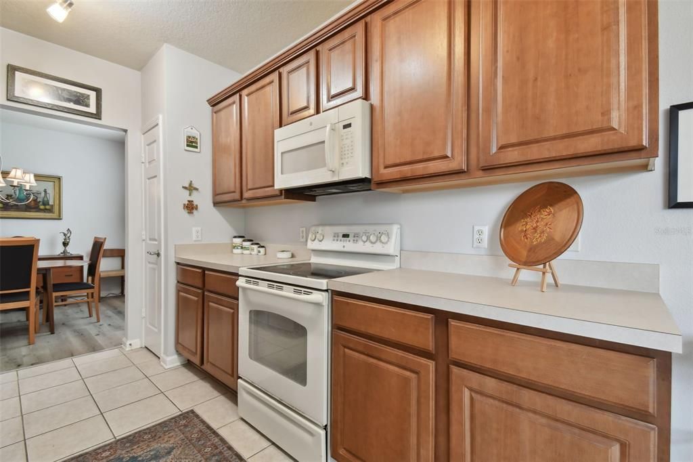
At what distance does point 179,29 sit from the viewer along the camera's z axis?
2.32m

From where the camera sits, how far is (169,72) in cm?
254

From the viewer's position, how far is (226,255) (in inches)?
103

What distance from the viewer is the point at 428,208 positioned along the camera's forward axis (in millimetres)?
1716

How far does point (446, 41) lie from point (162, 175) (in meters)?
2.35

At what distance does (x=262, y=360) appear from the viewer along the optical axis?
1677mm

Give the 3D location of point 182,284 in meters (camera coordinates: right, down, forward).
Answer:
(-1.34, 0.43, 2.47)

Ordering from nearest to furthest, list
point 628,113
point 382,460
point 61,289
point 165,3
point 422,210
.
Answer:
point 628,113 < point 382,460 < point 422,210 < point 165,3 < point 61,289

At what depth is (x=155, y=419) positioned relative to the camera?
180 cm

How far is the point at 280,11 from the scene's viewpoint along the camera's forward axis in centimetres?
212

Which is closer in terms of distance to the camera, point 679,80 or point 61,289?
point 679,80

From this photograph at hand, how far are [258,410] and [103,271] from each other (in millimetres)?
4682

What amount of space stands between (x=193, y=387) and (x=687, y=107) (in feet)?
9.82

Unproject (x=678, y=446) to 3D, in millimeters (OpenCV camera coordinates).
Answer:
(1164, 753, 1066)

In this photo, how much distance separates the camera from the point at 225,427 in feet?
5.74

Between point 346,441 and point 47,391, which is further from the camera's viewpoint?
point 47,391

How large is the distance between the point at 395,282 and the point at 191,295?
5.75ft

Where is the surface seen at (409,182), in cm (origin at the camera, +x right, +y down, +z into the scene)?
(31, -24, 151)

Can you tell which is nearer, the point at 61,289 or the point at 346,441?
the point at 346,441

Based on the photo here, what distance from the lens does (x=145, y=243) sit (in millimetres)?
2857

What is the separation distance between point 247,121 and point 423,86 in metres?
1.53

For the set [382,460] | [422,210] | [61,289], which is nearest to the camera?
[382,460]

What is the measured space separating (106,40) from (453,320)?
128 inches
